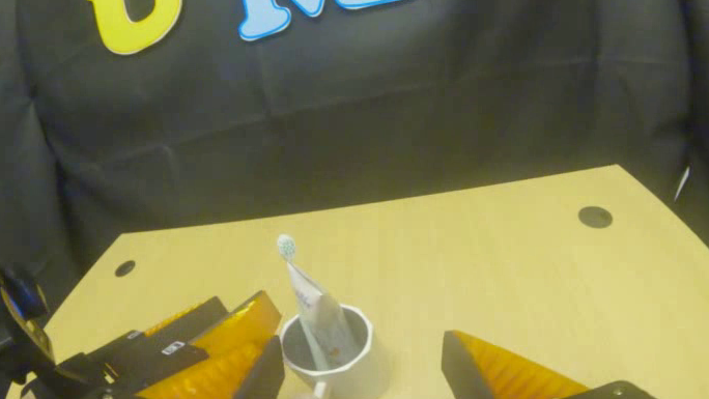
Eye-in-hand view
Operator: At which pixel can you see the cup, and how far away, in cm?
Robot: 362,375, 22.2 cm
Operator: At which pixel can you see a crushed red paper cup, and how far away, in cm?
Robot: I don't see the crushed red paper cup anywhere in the frame.
Operator: Please report the distance between the lens and the point at 527,257. Give it in cm. Tell me briefly.
Robot: Approximately 38.8 cm.
